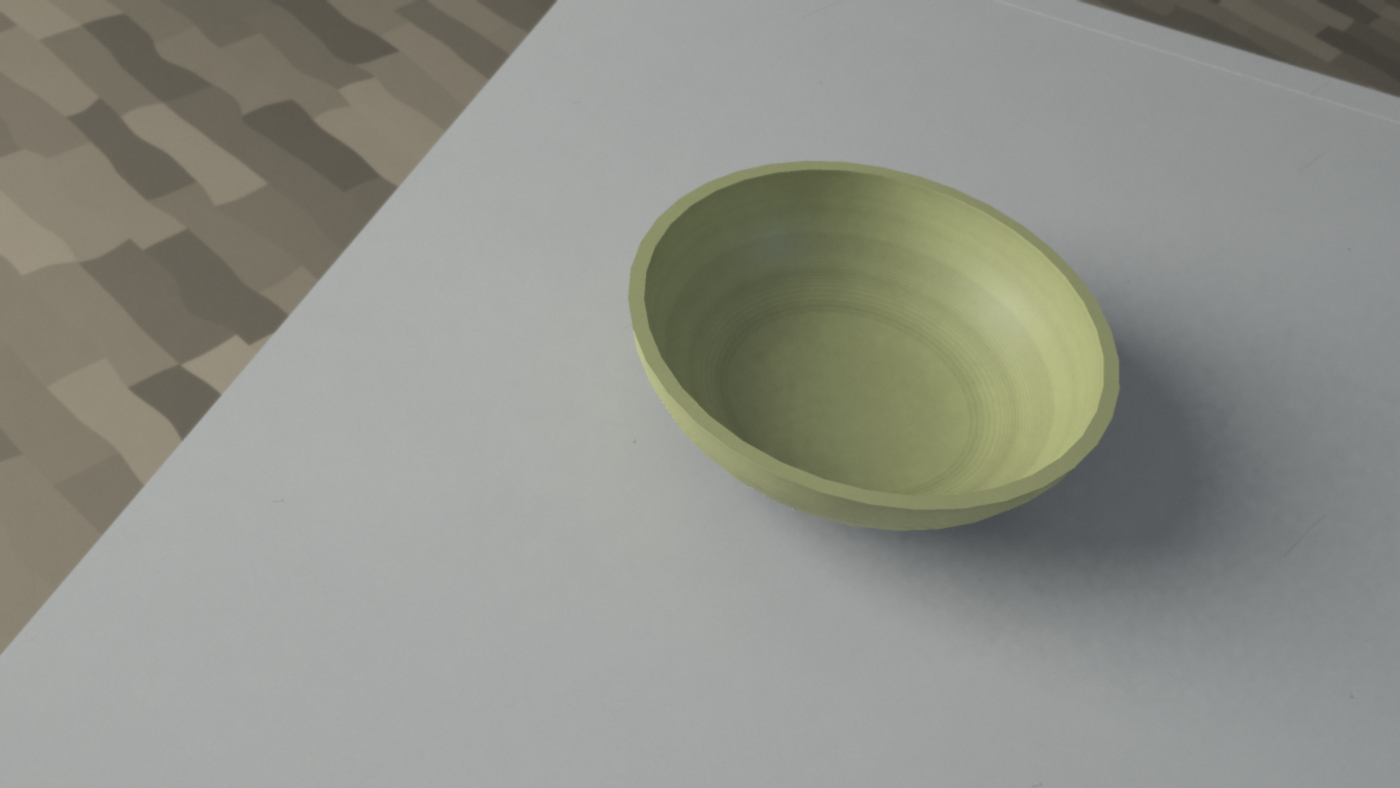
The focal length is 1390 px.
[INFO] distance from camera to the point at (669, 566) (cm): 25.1
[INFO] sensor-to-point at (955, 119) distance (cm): 36.4
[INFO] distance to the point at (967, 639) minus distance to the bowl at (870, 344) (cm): -4.4
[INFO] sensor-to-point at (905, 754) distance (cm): 23.1
